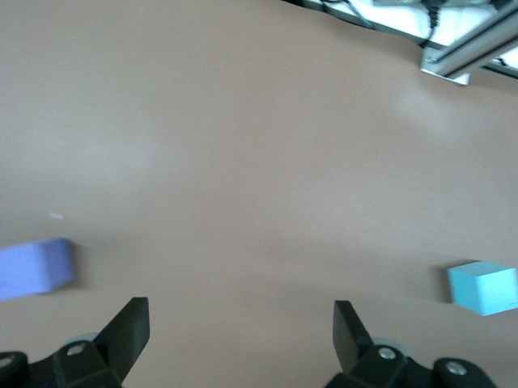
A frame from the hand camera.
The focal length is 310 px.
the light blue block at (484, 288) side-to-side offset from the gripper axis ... 0.33 m right
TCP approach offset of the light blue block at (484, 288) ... 0.28 m
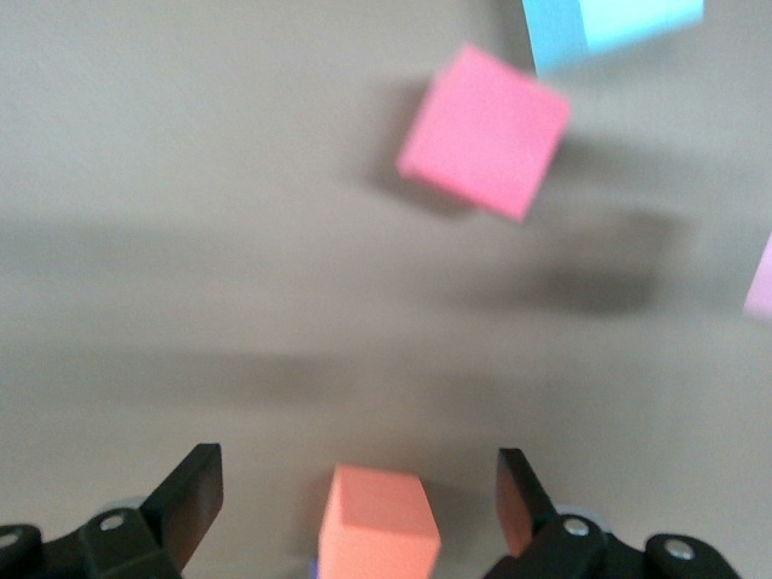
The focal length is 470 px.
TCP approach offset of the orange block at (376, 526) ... 0.08 m
